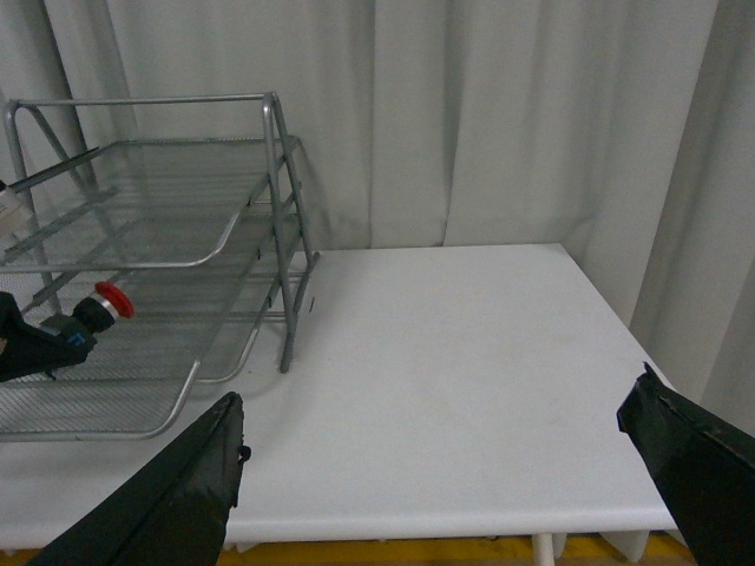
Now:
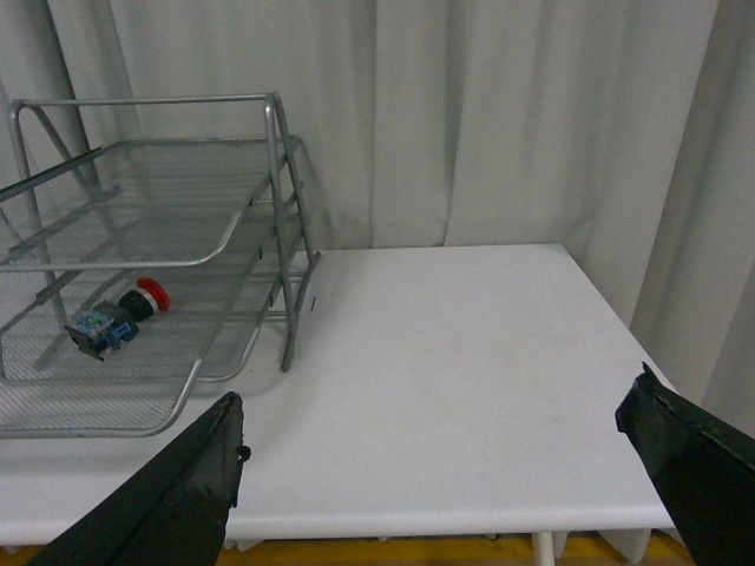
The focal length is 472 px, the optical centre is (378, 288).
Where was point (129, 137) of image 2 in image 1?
[126, 137]
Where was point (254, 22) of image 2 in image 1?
[252, 22]
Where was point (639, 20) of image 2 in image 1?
[638, 20]
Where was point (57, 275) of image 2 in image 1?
[54, 276]
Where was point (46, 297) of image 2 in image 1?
[43, 299]
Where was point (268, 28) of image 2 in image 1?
[266, 28]
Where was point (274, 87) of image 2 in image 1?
[272, 87]
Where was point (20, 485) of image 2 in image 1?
[17, 488]
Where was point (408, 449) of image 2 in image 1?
[408, 451]
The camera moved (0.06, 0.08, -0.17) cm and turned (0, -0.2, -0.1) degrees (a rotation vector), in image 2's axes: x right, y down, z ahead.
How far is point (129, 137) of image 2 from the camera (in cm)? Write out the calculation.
Match in image 1: (126, 137)
Lens distortion: small
Without the rotation = (126, 137) rotated by (0, 0.2, 0.1) degrees = (128, 137)
Shift in x = 128 − 129 = -1 px, too small to triangulate
Depth by eye ≈ 63.6 cm
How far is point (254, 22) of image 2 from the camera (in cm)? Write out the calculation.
Match in image 1: (252, 22)
Lens distortion: small
Without the rotation = (252, 22) rotated by (0, 0.2, 0.1) degrees = (254, 22)
Shift in x = 254 − 254 = 0 px, too small to triangulate
Depth by eye ≈ 56.3 cm
